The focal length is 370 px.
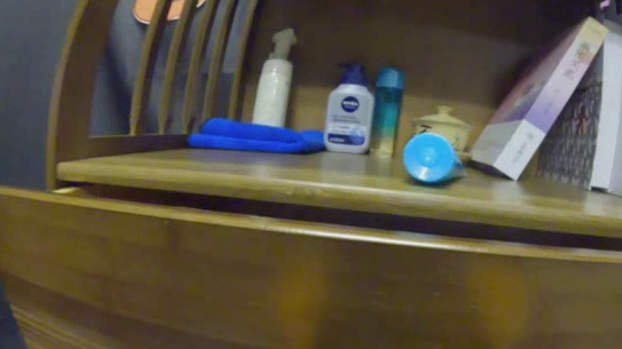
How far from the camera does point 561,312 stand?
0.110m

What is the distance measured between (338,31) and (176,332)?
0.504 m

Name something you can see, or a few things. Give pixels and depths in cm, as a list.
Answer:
- blue cup (432,157): 20.7 cm
- drawer (396,299): 12.5 cm

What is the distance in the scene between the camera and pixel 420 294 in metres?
0.123

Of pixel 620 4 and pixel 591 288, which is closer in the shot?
pixel 591 288

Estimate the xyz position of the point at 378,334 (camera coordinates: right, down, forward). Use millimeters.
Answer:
(24, 71, 128)

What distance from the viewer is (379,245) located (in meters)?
0.124

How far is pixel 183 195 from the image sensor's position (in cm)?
19.8

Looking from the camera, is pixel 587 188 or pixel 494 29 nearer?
pixel 587 188

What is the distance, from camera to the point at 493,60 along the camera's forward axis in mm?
476

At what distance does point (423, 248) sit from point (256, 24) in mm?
527

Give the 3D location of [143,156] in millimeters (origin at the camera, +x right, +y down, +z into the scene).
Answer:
(-147, -23, 296)

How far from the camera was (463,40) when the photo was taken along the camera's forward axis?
1.587ft

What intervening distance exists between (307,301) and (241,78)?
18.50 inches

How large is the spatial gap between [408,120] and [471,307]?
427mm

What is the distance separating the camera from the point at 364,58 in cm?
51.8

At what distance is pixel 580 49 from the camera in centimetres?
29.4

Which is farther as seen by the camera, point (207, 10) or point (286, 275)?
point (207, 10)
